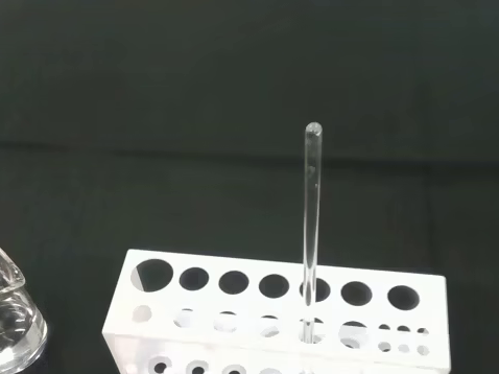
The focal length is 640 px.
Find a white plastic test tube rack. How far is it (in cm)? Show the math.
Pixel: (275, 354)
Edge pixels: (102, 329), (449, 372)
Size in pixels = √((449 − 102)² + (372 − 329)²) = 350 px
Physical size ≈ 22.8 cm
Depth = focal length × physical size / size in pixels = 640 × 22.8 / 350 = 41.7 cm
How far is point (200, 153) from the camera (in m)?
0.653
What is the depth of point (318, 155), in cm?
32.1
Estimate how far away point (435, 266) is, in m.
0.554
